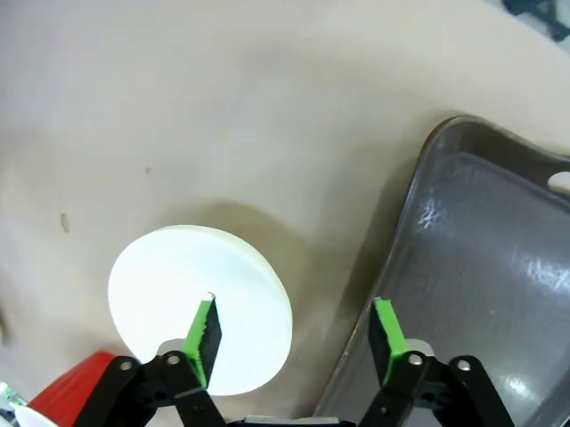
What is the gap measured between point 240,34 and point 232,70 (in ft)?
0.076

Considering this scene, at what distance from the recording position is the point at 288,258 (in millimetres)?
201

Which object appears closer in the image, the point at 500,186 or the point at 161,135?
the point at 500,186

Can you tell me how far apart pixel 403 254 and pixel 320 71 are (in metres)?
0.113

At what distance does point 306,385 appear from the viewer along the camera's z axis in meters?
0.224

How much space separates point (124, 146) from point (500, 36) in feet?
0.831

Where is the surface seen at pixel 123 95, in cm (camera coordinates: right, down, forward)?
(-11.1, -9.1, 20.0)

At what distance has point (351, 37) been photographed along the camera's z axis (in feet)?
0.508

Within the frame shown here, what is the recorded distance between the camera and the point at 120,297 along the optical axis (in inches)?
6.92

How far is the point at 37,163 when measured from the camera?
24.0 centimetres

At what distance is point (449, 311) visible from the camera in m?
0.177

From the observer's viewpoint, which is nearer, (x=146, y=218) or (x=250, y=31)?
(x=250, y=31)

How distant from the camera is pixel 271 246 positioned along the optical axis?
201 mm

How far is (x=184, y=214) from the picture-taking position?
0.210 metres

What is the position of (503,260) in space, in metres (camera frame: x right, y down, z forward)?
(0.132, 0.022, 0.159)

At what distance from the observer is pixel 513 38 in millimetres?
127

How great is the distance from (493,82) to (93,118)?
27.0 centimetres

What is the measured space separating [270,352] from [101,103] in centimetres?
21.0

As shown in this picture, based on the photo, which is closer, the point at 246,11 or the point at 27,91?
the point at 246,11

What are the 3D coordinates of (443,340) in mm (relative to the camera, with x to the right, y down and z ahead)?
(105, 75, 183)

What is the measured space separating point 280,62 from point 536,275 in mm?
203
